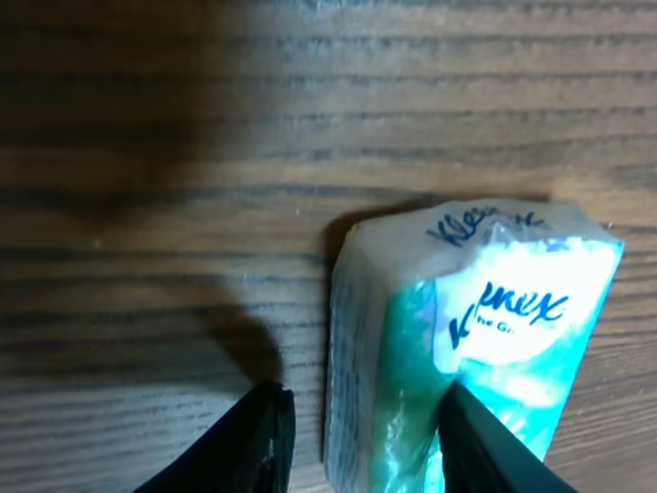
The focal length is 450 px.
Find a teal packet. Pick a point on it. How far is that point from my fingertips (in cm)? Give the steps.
Where the fingertips would meet: pixel (358, 405), depth: about 9.5 cm
Teal packet: pixel (472, 280), depth: about 7.5 cm
Forward = object depth - fingertip depth = 7.5 - 9.5 = -2.0 cm
Right of the fingertips: about 2.0 cm
Down from the fingertips: about -2.8 cm
Straight-line distance = sqrt(forward^2 + right^2 + down^2) = sqrt((-2.0)^2 + 2.0^2 + (-2.8)^2) = 4.0 cm
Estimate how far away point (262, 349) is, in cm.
9.3
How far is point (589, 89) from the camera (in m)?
0.091
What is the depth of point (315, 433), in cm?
11.1
